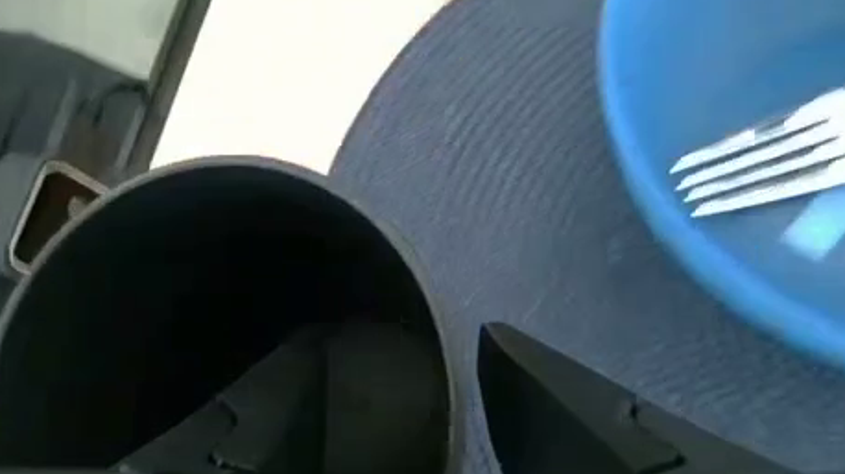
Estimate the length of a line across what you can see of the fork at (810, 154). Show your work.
Physical size ≈ 2.6 cm
Endpoints: (795, 108), (822, 189)
Apparent size = sqrt((822 - 795)^2 + (189 - 108)^2) = 85 px
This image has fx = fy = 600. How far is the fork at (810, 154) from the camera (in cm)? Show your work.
Depth = focal length * physical size / apparent size = 600 * 2.6 / 85 = 18.4 cm
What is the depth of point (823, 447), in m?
0.164
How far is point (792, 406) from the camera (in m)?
0.170
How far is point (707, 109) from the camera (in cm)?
19.4
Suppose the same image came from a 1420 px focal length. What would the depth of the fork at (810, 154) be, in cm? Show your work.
Depth = focal length * physical size / apparent size = 1420 * 2.6 / 85 = 43.4 cm
